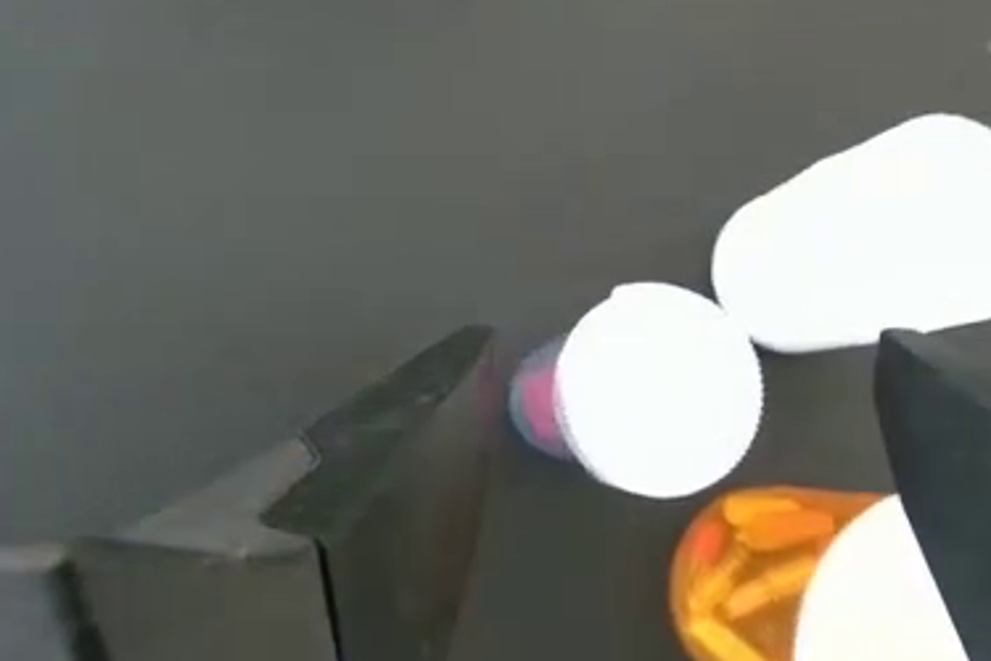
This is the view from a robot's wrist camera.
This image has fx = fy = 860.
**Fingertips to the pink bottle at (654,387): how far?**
~0.2 inches

